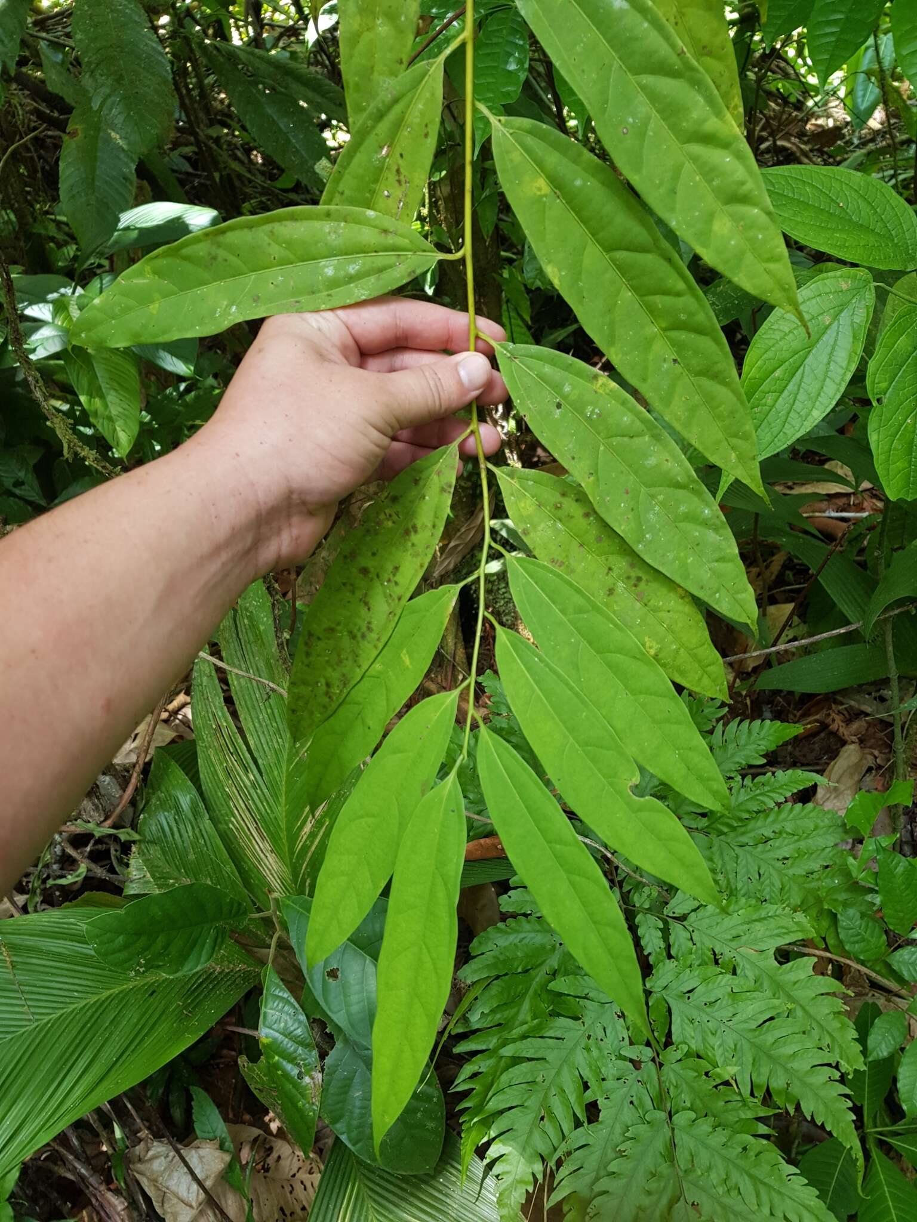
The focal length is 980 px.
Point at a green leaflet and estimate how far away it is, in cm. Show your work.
Location: (417, 950)
Edges: (377, 1148), (454, 770)
Span in pixels = √((454 - 377)² + (1148 - 770)²) = 386 px
True span ≈ 16.5 cm
Depth = focal length × true span / span in pixels = 980 × 16.5 / 386 = 41.9 cm
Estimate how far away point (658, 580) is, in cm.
47.3
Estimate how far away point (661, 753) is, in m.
0.44
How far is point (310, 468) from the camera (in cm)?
52.2
